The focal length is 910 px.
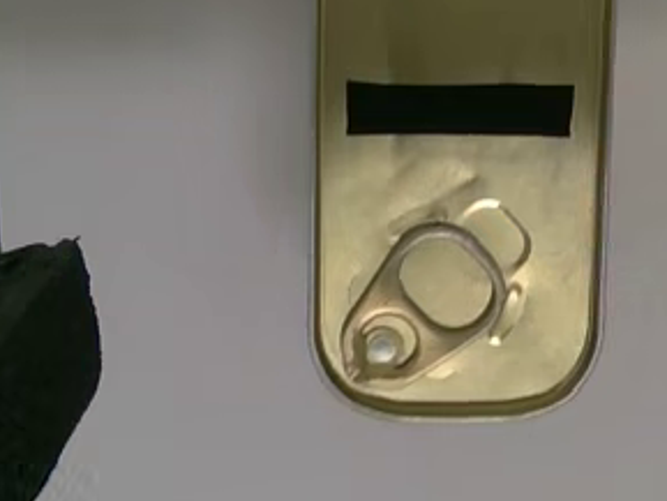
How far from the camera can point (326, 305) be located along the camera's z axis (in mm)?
177

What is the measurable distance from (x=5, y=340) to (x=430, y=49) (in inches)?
3.86

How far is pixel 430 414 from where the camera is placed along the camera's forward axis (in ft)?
0.58

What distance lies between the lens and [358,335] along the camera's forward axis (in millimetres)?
176

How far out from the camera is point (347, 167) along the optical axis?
173 mm

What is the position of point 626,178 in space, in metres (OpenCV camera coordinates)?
(0.072, -0.018, 0.215)

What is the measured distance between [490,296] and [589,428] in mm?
71

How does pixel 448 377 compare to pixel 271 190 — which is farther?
pixel 271 190

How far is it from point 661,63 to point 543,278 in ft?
0.24

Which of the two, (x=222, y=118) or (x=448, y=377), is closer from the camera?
(x=448, y=377)

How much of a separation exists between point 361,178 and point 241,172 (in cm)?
5.2

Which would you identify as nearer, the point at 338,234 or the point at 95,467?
the point at 338,234

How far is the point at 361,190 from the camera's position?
17.4 centimetres

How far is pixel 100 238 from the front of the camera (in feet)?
0.73

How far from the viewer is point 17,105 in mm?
218

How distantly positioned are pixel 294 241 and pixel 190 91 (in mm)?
42

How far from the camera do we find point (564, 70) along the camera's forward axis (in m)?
0.17

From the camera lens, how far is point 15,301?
0.11 meters

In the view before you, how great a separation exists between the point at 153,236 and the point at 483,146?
3.46 inches

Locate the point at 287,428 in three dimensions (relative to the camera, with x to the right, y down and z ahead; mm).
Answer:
(-11, 43, 227)

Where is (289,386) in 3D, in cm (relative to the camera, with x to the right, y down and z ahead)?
(-1.0, 3.3, 22.6)
